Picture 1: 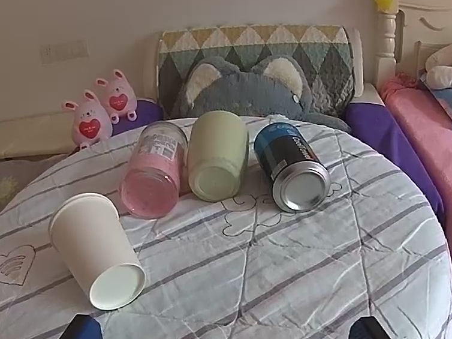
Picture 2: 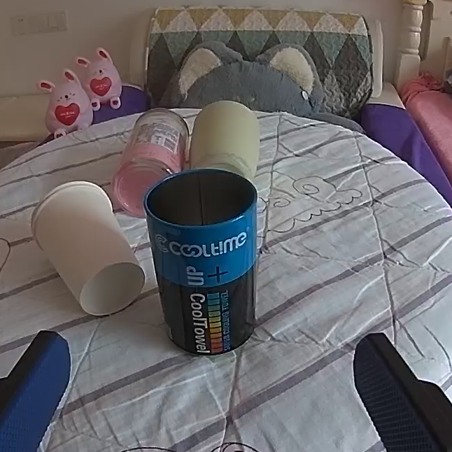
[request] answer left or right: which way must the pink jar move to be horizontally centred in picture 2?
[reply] Right.
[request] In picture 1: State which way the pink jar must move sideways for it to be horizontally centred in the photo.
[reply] Right.
